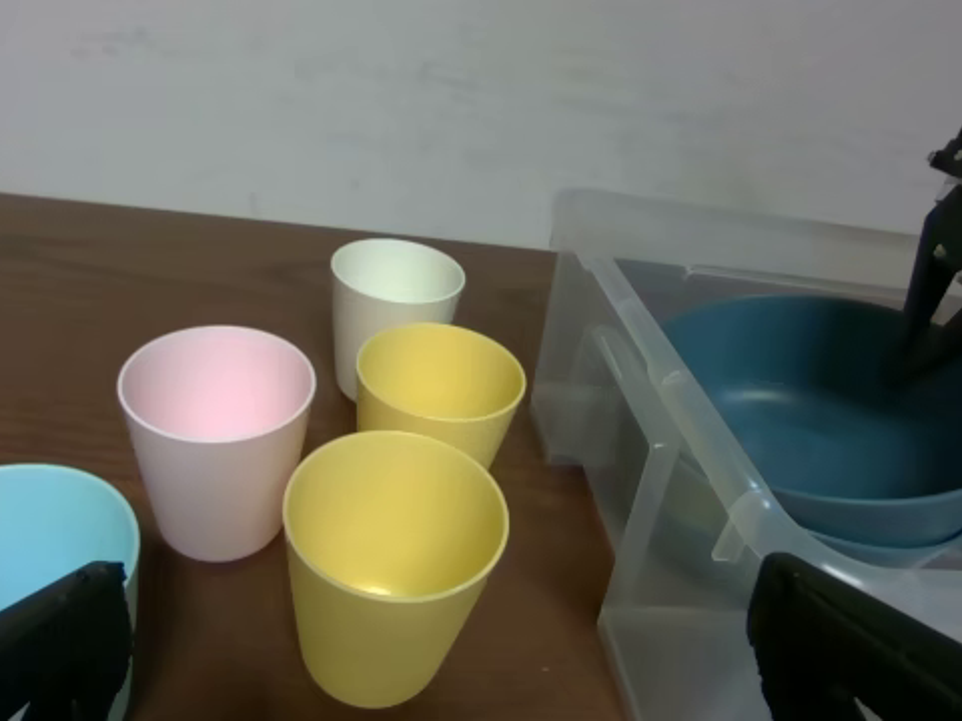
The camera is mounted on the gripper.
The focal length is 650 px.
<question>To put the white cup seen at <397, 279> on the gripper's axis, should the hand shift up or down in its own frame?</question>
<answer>down</answer>
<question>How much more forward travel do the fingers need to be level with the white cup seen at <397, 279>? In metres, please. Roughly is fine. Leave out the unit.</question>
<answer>0.30</answer>
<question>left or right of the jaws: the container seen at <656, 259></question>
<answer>right</answer>
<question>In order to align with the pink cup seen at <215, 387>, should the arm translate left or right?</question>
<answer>left</answer>
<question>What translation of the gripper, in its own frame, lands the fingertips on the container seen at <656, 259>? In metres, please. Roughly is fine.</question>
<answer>0.14 to the right, 0.04 down, 0.30 forward</answer>
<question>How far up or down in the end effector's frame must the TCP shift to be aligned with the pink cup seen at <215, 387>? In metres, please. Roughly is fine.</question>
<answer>0.07 down</answer>
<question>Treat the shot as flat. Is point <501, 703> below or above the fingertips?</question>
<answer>below</answer>
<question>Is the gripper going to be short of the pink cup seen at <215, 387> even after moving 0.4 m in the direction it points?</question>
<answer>no</answer>
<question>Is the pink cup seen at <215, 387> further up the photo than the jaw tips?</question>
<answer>yes</answer>
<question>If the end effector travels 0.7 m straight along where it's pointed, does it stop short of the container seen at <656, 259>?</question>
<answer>no</answer>
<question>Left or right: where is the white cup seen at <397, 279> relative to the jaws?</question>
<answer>left</answer>
